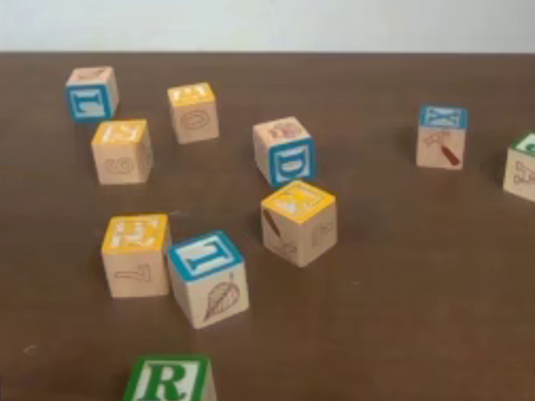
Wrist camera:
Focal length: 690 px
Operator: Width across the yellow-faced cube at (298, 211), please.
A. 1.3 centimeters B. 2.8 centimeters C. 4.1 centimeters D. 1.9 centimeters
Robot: C.
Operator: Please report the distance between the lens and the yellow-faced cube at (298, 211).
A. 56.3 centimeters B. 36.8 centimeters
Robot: B.
